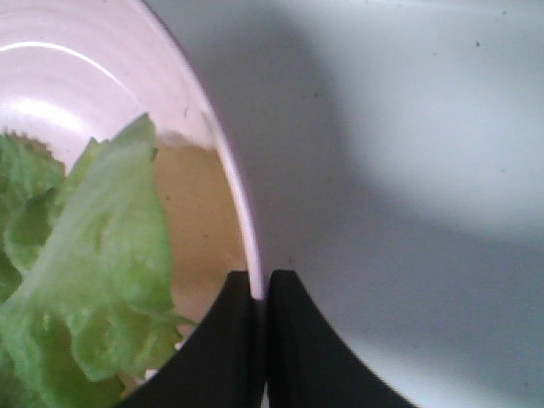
Query: Pixel (461, 176) is how far from the camera?
Result: 173 millimetres
Query: Estimate how far from the lens pixel (398, 376) is.
Result: 180 millimetres
Query: Relative to the camera, is pixel (249, 288) nearer than pixel (430, 226)? (yes/no)
Result: Yes
Query: How far is pixel (430, 226) from pixel (281, 268)?
Result: 58 millimetres
Query: Need depth of pixel (323, 127) from the camera.
Result: 190 millimetres
